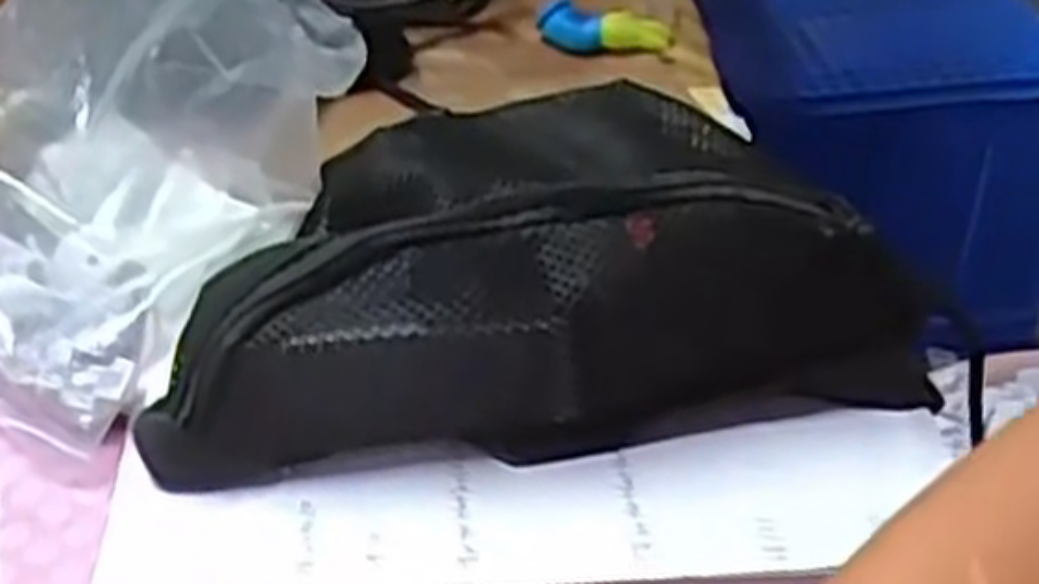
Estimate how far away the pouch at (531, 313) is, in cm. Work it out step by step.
Endpoints: (136, 417), (926, 312)
Actual span ≈ 29.5 cm
Span in the image = √((926 − 136)² + (417 − 312)²) = 797 px
Focal length ≈ 1470 px
Distance = focal length × actual span ÷ span in the image = 1470 × 29.5 ÷ 797 = 54.4 cm
